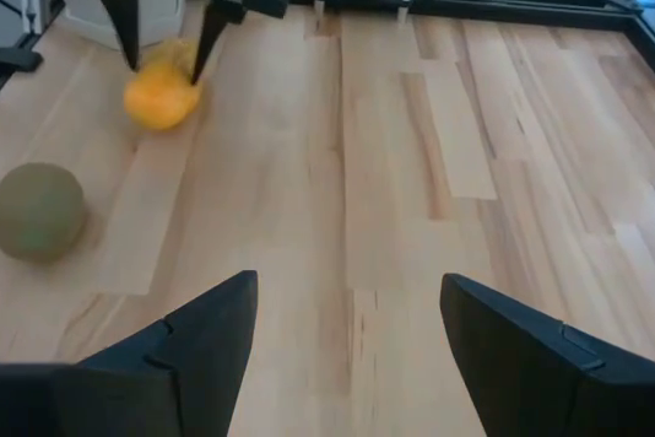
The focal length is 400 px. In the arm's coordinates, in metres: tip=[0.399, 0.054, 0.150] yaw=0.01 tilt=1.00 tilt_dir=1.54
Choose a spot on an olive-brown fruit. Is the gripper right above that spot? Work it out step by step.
Olive-brown fruit: at (37, 209)
Where the gripper would land: (320, 411)
Offset right in the image ≈ -0.190 m
Offset up in the image ≈ 0.110 m
Image right, in the arm's axes = (cos(yaw), sin(yaw)) = (cos(0.01), sin(0.01)) = (1.000, 0.010)
Image up, in the arm's axes = (-sin(yaw), cos(yaw)) = (-0.010, 1.000)
Move = offset right * image right + offset up * image up = -0.190 * (1.000, 0.010) + 0.110 * (-0.010, 1.000) = (-0.191, 0.108) m
New position = tip + move = (0.399, 0.054) + (-0.191, 0.108) = (0.208, 0.162) m
Distance to move = sqrt((-0.191)^2 + 0.108^2) = 0.219 m
Lined up (within 0.02 m)? 0.219 >= 0.02, so no
